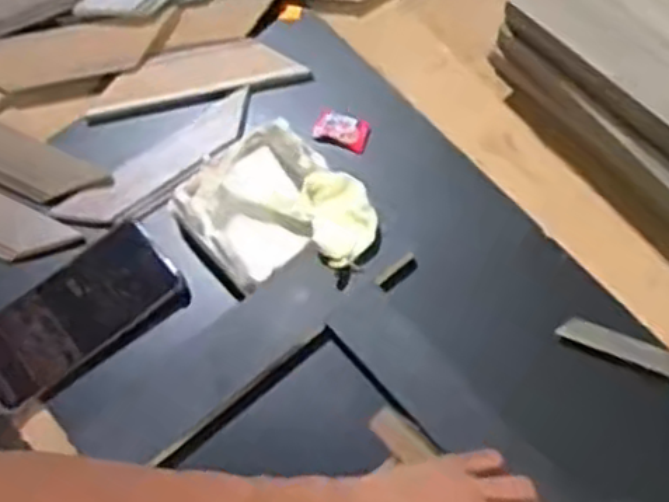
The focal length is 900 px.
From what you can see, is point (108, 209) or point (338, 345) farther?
point (108, 209)

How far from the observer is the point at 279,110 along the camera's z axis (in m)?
0.770

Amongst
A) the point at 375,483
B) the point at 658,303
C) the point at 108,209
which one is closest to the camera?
the point at 375,483

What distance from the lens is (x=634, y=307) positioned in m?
0.676

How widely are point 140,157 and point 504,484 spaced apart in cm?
41.5

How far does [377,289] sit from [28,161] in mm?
308

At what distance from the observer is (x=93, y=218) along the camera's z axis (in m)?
0.743

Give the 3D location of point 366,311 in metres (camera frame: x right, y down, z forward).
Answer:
(0.025, 0.047, 0.687)

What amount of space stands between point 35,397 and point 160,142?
0.229 meters

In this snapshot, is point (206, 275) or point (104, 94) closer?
point (206, 275)

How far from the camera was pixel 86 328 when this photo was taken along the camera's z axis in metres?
0.692

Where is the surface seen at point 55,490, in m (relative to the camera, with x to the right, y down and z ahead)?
(-0.135, 0.116, 0.440)

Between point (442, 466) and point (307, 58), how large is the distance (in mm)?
420

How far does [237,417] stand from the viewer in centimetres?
66.2

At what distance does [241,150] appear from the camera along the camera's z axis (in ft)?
2.448

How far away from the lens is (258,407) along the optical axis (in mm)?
665

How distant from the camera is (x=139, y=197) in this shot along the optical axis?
0.751 meters

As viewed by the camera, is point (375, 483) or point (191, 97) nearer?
point (375, 483)

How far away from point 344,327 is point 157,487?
24.9cm

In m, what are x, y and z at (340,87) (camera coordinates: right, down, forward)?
(0.005, -0.139, 0.785)

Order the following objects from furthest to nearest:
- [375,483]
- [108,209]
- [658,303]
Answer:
[108,209] > [658,303] > [375,483]

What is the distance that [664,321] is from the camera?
26.38 inches

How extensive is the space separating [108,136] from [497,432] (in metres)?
0.400
